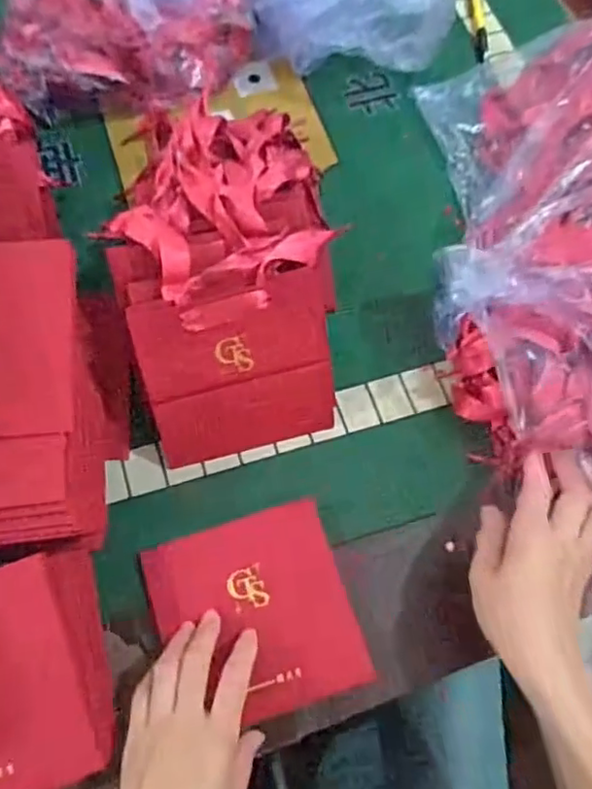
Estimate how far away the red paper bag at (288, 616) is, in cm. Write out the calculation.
Endpoints: (222, 524), (290, 712)
Real size ≈ 14.7 cm
Size in pixels = √((290 − 222)² + (712 − 524)²) = 200 px
Focal length ≈ 620 px
Distance = focal length × real size / size in pixels = 620 × 14.7 / 200 = 45.6 cm
